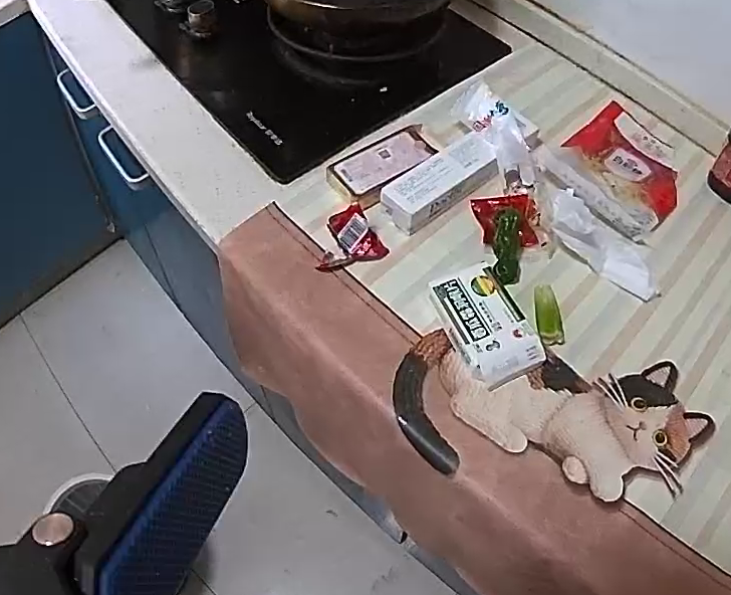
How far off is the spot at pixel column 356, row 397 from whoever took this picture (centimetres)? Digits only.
54.8
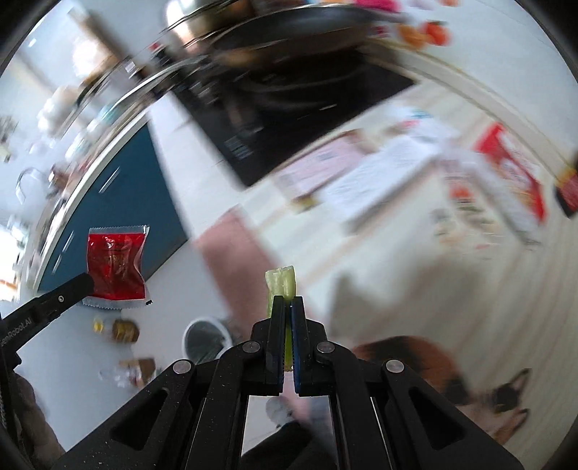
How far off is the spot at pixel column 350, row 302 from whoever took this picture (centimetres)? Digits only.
19.4
